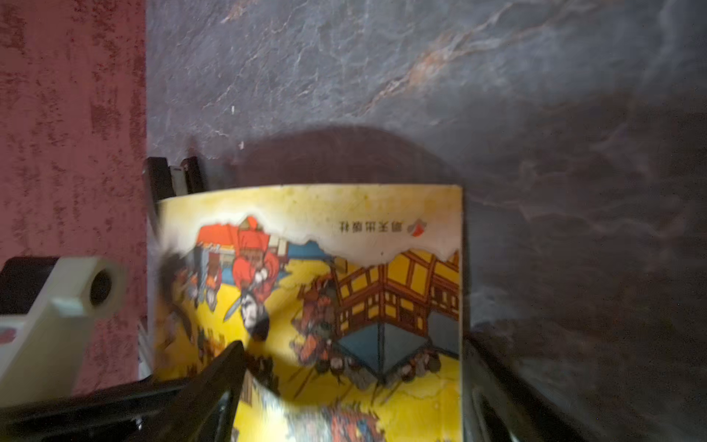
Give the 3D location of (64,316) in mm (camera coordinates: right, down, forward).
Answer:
(-154, 52, 134)

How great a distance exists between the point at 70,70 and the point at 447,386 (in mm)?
500

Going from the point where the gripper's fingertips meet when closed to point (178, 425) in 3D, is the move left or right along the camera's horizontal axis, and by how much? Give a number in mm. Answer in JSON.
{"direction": "left", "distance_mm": 42}

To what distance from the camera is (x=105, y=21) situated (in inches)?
12.75

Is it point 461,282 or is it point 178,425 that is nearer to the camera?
point 178,425

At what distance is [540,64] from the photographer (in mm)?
76

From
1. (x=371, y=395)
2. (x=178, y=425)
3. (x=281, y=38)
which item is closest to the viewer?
(x=178, y=425)

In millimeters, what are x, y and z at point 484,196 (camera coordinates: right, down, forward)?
(48, -6, 88)

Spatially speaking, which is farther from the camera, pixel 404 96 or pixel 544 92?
pixel 404 96

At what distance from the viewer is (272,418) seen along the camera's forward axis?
9.3 centimetres

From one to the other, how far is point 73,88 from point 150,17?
5.30 inches

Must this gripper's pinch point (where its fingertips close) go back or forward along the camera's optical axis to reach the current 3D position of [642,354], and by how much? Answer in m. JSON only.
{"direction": "back", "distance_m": 0.027}

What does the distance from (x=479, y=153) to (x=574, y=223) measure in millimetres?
34

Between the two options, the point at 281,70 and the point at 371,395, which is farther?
the point at 281,70

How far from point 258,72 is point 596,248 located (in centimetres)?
19.3

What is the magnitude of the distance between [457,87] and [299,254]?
0.271 feet

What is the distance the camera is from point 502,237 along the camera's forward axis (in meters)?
0.086

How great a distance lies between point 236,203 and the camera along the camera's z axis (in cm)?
10.8

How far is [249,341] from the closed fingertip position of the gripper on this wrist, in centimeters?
3.8

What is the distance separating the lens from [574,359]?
76mm

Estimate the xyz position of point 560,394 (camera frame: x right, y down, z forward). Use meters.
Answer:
(0.067, 0.054, 0.079)

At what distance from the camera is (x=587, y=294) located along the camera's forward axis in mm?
73

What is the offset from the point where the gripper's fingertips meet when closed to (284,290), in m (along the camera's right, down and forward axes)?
(-0.023, -0.023, 0.000)

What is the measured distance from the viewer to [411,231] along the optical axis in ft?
0.298

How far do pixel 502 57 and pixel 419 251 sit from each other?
0.067m

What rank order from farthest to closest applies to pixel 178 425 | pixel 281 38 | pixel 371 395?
pixel 281 38, pixel 371 395, pixel 178 425

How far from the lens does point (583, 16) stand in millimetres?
70
